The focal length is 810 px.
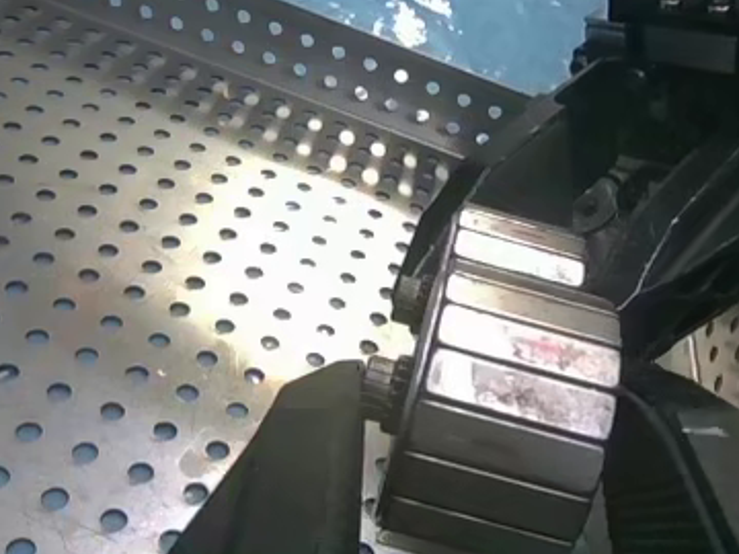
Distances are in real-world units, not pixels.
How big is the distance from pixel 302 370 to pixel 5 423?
83mm

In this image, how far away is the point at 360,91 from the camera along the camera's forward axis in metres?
0.363

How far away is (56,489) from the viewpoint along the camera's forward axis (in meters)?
0.190

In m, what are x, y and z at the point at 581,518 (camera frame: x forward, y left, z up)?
(0.093, -0.025, -0.029)

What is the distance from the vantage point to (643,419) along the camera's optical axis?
84 millimetres

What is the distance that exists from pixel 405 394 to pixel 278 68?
29.2 cm

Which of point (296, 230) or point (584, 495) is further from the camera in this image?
point (296, 230)

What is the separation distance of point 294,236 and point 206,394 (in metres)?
0.085

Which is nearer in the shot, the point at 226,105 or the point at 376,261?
the point at 376,261

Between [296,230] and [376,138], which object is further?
[376,138]

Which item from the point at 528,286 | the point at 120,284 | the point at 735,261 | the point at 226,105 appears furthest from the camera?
the point at 226,105

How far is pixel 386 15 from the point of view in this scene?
467 mm

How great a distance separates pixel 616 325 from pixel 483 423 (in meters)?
0.023

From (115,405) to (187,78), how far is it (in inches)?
7.17

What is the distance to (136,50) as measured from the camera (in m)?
0.358

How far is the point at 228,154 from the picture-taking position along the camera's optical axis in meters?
0.319

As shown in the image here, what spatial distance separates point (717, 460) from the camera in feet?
0.235

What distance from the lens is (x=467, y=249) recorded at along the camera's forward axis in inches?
4.67

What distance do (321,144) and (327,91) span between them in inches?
1.42

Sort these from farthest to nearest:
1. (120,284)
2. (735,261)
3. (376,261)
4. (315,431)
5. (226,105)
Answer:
(226,105) → (376,261) → (120,284) → (735,261) → (315,431)

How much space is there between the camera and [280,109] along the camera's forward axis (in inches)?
13.92

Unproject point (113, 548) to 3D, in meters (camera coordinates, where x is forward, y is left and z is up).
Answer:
(0.182, 0.058, -0.062)

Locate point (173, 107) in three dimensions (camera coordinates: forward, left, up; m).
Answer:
(0.332, 0.079, 0.068)
